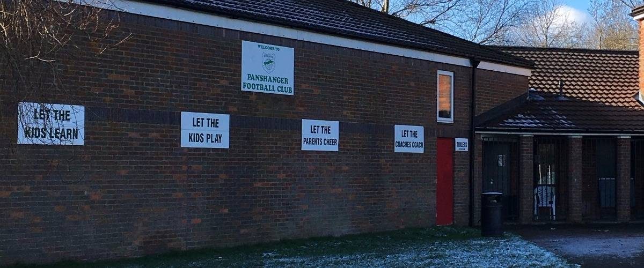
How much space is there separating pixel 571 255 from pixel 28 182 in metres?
9.48

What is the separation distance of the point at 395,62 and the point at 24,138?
8.44 metres

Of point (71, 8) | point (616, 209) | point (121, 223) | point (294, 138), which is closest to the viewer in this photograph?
point (71, 8)

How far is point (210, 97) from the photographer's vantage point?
1264 centimetres

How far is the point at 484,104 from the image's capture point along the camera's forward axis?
18.1 m

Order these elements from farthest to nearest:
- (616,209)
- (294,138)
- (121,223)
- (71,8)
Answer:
(616,209) → (294,138) → (121,223) → (71,8)

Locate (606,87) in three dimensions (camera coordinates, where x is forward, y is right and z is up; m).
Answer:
(20.48, 8.17, 1.33)

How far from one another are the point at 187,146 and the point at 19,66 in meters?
3.99

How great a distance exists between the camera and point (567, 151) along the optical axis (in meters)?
18.8

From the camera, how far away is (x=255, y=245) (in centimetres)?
1321

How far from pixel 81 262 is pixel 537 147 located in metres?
12.8

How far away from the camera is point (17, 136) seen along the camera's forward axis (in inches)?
406

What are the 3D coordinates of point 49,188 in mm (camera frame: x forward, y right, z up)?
(10609, -4058, -810)

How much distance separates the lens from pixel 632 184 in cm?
1967

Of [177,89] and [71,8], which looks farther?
[177,89]

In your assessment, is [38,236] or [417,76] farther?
[417,76]

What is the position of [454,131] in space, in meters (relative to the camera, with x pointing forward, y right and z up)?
(17.41, 3.23, 0.06)

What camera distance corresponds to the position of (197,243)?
1248 cm

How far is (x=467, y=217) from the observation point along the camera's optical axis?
58.0 feet

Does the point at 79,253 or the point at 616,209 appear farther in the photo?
the point at 616,209

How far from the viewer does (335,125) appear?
14758 millimetres

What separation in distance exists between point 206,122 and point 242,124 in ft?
2.62

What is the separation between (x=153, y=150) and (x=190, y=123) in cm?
86
